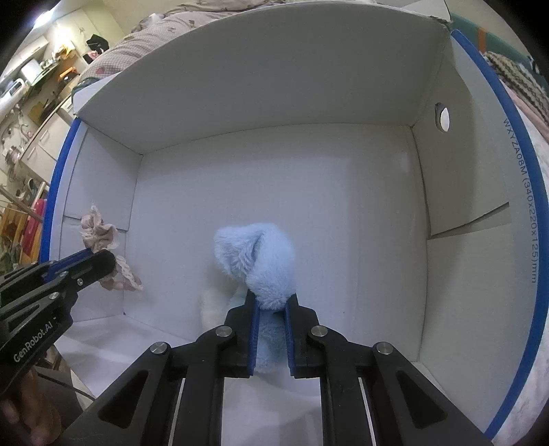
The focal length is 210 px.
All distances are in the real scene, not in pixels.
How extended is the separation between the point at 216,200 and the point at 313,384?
174mm

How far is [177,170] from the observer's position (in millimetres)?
210

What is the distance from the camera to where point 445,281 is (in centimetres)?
10.9

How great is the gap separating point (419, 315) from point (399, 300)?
24 millimetres

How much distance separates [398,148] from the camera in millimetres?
151

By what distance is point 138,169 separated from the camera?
0.23 meters

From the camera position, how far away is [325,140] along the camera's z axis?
170 mm

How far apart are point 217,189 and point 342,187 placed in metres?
0.11

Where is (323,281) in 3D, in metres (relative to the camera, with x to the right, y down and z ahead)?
(0.038, 0.034, 0.156)

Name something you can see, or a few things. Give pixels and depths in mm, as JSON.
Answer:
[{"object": "scrunchie", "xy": [101, 236], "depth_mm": 121}]

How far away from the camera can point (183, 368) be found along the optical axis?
0.06 meters

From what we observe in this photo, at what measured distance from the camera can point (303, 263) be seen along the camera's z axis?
16.1 cm

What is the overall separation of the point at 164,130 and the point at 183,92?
0.07 meters

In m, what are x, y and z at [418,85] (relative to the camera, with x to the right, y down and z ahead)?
(0.110, -0.115, 0.098)

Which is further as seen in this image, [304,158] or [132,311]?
[132,311]

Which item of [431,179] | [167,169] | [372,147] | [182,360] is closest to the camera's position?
[182,360]

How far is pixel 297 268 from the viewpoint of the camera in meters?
0.16

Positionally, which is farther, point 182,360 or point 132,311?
point 132,311
